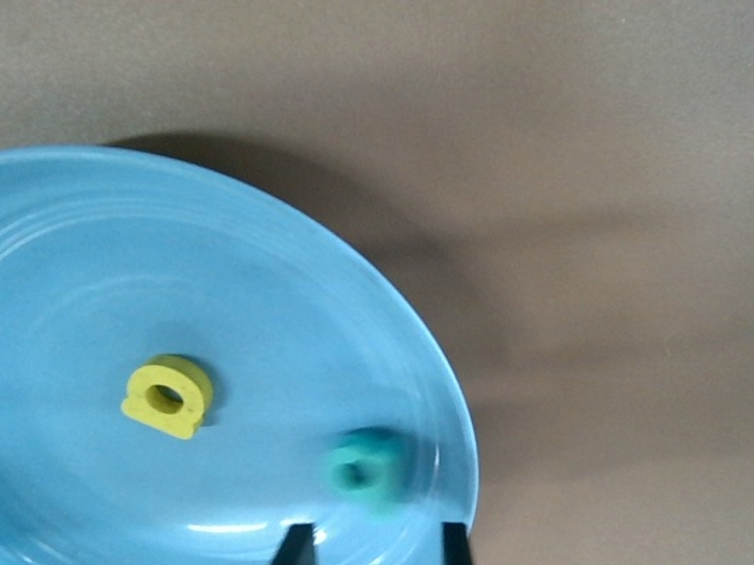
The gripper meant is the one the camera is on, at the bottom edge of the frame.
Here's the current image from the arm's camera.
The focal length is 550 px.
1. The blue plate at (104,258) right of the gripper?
nope
